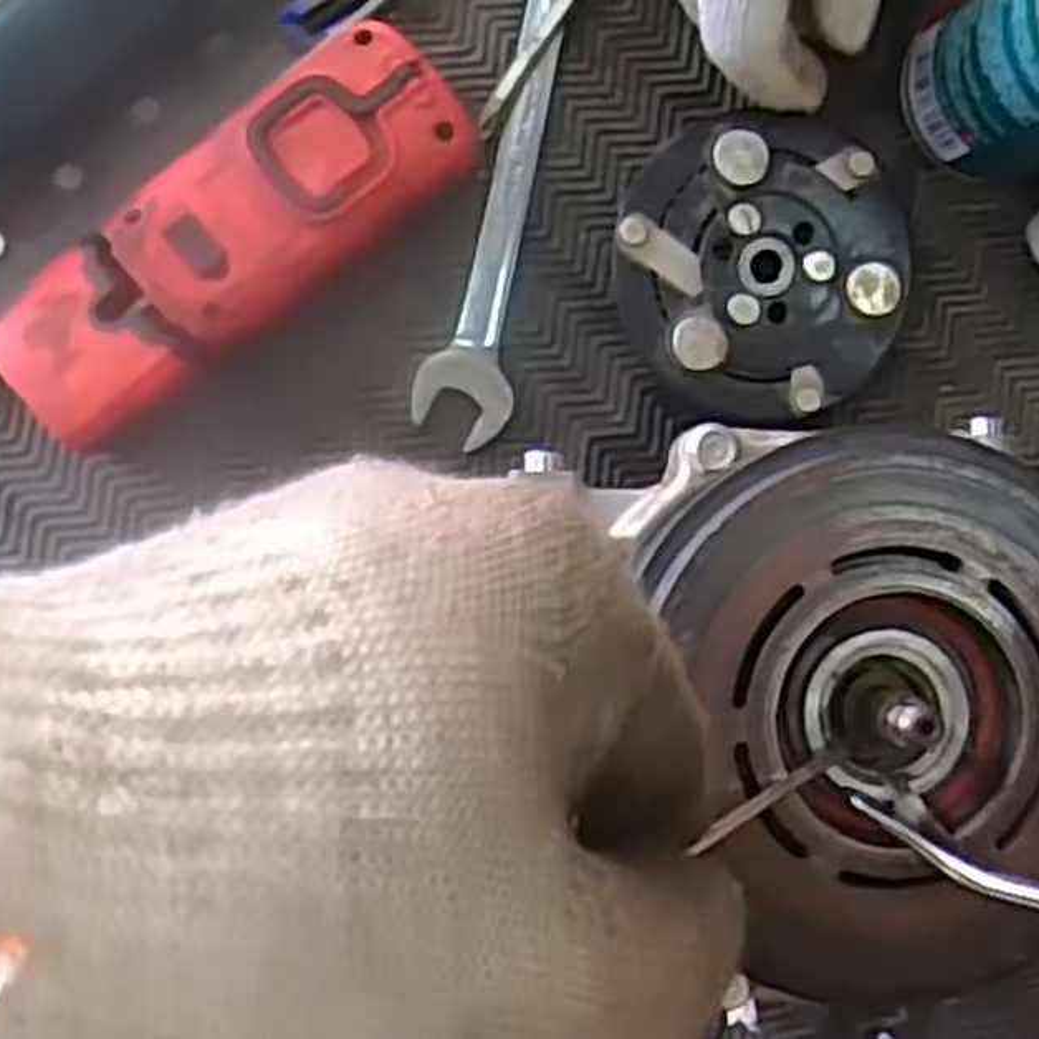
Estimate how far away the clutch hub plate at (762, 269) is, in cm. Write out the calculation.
Opposite edges: (762, 113), (762, 424)
Real size ~ 10.4 cm
Apparent size = 424 - 113 = 311 px
Focal length ~ 1300 px
Depth = focal length * real size / apparent size = 1300 * 10.4 / 311 = 43.5 cm
